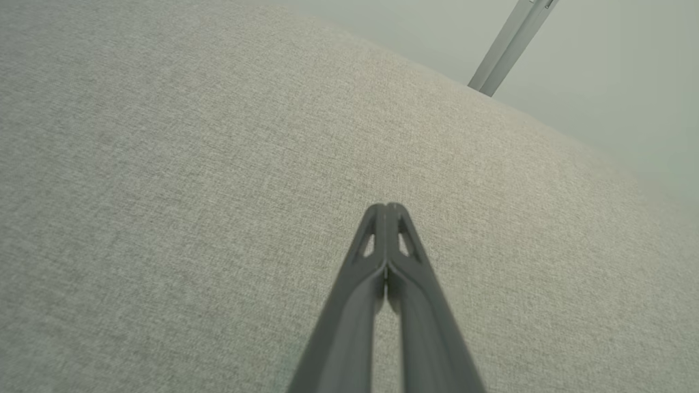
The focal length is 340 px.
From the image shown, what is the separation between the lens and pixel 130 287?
142 millimetres

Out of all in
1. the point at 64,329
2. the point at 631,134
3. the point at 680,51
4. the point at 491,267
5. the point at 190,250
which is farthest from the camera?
the point at 631,134

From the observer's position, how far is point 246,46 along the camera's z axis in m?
0.283

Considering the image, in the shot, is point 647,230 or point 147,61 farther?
point 647,230

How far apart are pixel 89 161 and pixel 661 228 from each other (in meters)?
0.478

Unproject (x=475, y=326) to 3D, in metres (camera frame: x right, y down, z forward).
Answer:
(0.068, 0.070, 0.175)

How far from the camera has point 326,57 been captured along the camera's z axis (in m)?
0.316

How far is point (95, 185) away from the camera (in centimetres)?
16.3

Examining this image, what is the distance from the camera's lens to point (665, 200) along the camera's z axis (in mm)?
373

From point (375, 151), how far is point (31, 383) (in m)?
0.205

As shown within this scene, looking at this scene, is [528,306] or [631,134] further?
[631,134]

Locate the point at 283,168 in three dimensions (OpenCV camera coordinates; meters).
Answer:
(-0.039, -0.016, 0.204)

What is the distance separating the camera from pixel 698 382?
19.6cm

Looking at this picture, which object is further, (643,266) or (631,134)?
(631,134)

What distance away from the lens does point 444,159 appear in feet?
0.863

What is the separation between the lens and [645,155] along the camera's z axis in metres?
0.781

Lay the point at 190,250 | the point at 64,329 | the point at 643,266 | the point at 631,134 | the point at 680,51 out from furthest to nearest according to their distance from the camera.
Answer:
the point at 631,134 → the point at 680,51 → the point at 643,266 → the point at 190,250 → the point at 64,329

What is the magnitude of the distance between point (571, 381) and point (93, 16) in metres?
0.393

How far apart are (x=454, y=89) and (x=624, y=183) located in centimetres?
22.7

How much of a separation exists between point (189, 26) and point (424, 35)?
20.48 inches

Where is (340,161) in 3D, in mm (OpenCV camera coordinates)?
(-5, -23, 223)

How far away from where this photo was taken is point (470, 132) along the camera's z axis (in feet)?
1.015

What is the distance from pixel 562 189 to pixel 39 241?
14.19 inches
